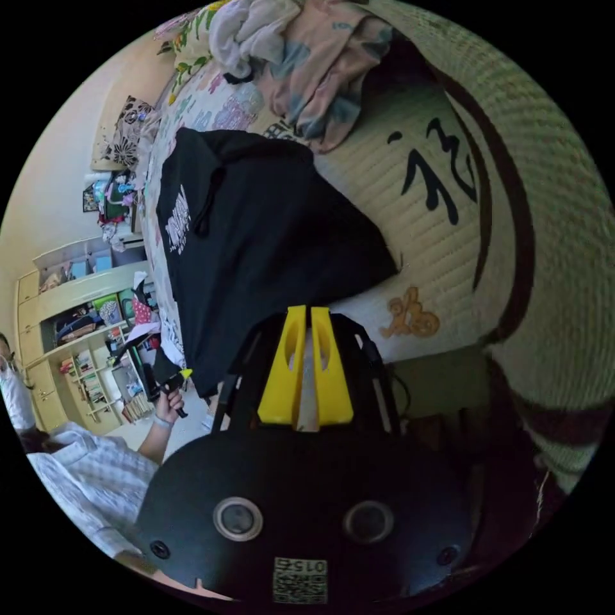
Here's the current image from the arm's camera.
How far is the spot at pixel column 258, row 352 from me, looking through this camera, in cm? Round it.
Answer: 9cm
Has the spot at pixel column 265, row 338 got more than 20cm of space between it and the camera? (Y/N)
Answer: N
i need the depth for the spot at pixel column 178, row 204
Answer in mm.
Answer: 317mm
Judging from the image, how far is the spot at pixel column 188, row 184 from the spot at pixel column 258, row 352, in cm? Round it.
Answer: 41cm
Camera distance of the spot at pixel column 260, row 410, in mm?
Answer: 60mm
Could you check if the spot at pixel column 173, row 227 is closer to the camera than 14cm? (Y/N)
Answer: N
